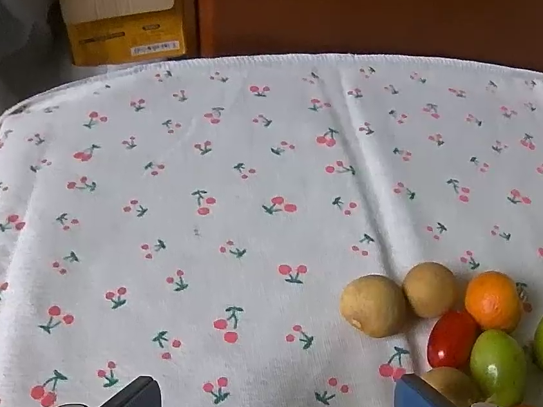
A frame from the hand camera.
The distance between the lens and the brown fruit at <373, 304> is twenty-one centimetres.
The brown fruit at <373, 304> measures three centimetres across.
The cherry-print cloth at <176, 222> is at a depth of twenty-six centimetres.
